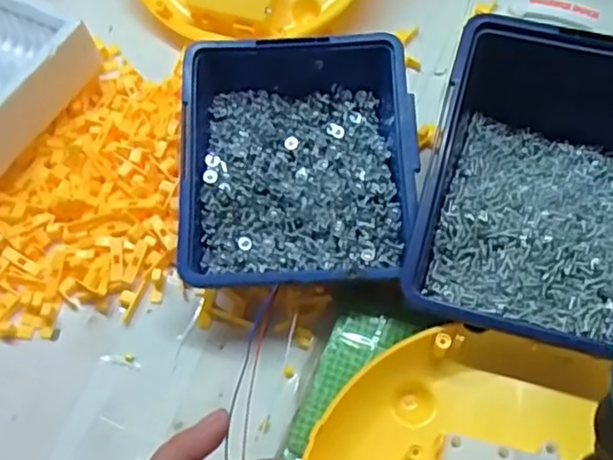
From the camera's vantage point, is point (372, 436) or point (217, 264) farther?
point (217, 264)

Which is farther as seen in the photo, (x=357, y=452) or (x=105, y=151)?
(x=105, y=151)

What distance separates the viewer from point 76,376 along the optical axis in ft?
1.10

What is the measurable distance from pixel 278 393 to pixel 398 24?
265 millimetres

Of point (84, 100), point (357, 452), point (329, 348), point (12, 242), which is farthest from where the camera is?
point (84, 100)

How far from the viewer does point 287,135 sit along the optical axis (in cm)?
36.6

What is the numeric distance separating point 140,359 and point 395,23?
0.28 meters

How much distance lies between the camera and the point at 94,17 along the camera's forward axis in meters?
0.45

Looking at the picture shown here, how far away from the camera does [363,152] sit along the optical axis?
353 mm

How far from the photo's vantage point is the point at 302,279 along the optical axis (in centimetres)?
31.1

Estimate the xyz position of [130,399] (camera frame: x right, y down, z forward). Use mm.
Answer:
(-91, 88, 331)

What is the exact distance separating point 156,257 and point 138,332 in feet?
0.14

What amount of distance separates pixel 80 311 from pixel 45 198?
0.237 feet

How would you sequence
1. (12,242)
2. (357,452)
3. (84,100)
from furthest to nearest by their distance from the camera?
(84,100) > (12,242) > (357,452)

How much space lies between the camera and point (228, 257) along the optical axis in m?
0.33

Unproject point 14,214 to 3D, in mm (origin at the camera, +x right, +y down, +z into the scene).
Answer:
(-171, -9, 373)

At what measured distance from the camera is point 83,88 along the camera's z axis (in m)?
0.41

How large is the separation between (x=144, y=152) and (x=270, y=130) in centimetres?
7.8

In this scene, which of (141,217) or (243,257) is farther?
(141,217)

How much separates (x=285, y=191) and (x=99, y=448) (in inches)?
6.38

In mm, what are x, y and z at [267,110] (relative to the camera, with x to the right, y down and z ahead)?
(-23, -70, 372)

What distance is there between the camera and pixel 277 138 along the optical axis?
364 millimetres

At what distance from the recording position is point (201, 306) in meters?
0.35
